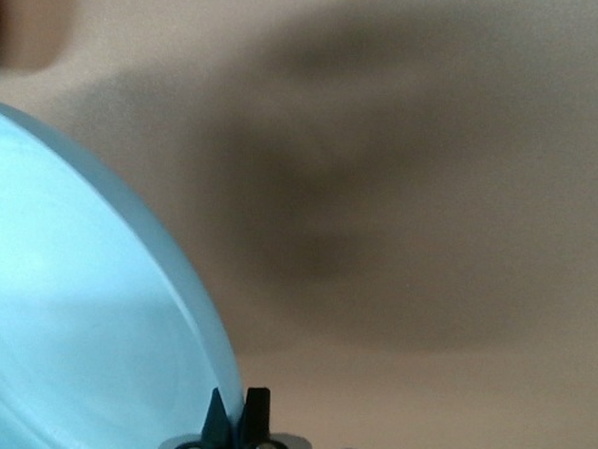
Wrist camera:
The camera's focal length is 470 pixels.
Input: how far away is pixel (501,360) from the camera in this shot
[cm] Reply in plain English.
Output: Estimated at 28.7 cm.
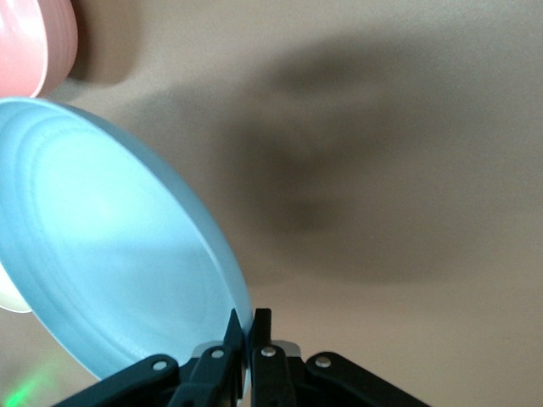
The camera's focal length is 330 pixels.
Input: how far away is pixel (217,295) from the camera in this shot
[cm] Reply in plain English.
Output: Estimated at 17.3 cm.
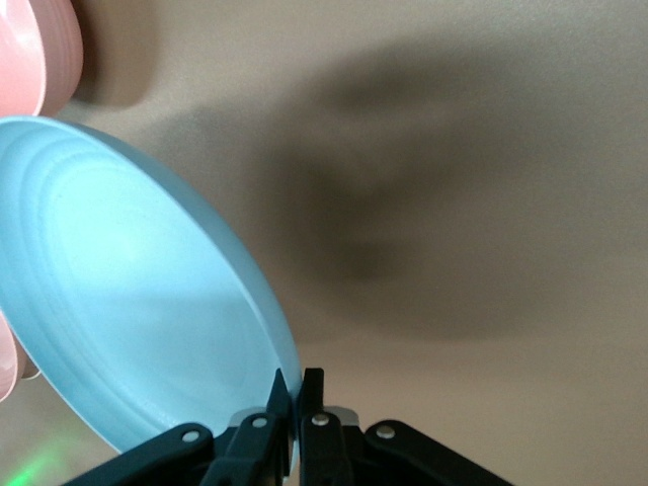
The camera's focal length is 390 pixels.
Input: how far away is pixel (447,432) from the camera in this shot
[cm] Reply in plain English.
Output: Estimated at 33.9 cm.
